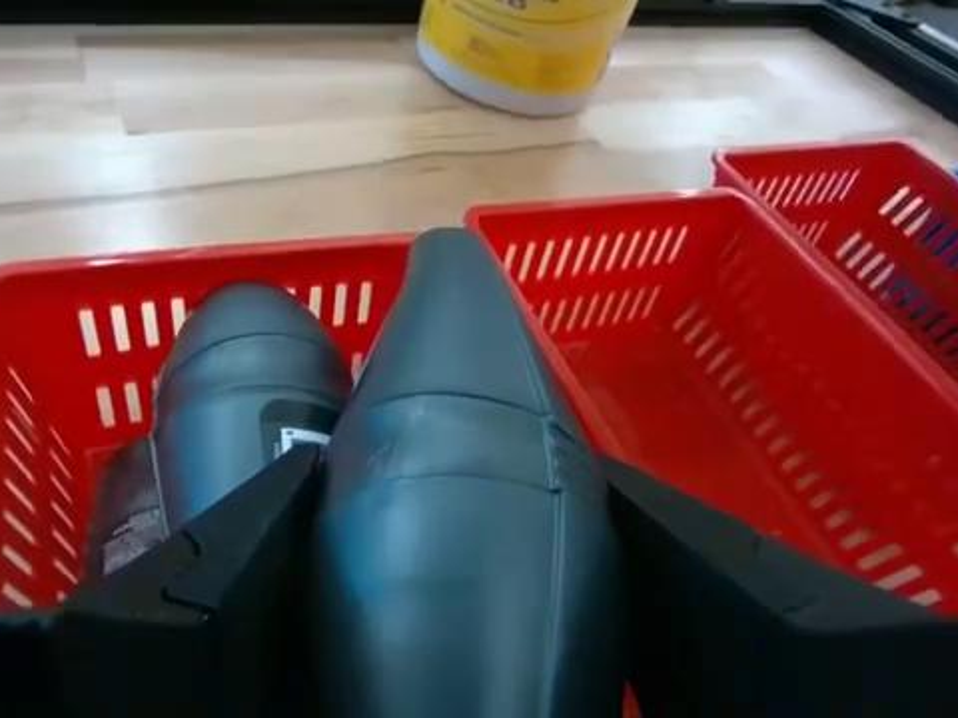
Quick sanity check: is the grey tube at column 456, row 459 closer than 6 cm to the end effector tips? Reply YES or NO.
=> YES
